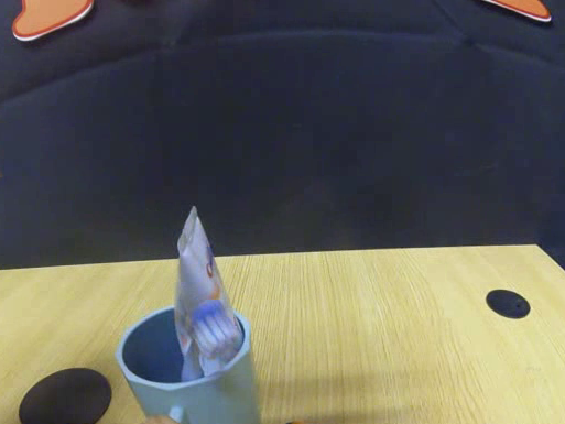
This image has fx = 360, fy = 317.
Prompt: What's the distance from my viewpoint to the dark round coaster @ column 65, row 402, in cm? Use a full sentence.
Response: The dark round coaster @ column 65, row 402 is at a depth of 20.0 cm.

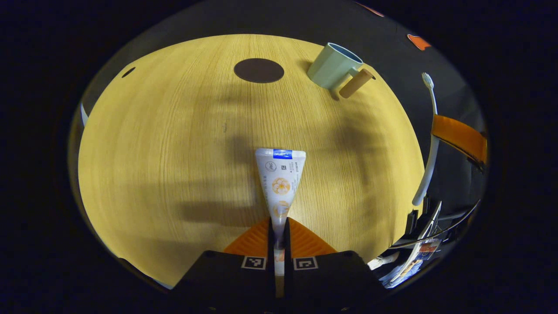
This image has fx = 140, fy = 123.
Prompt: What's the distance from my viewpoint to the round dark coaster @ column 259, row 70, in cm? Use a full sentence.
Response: The round dark coaster @ column 259, row 70 is at a depth of 23.5 cm.

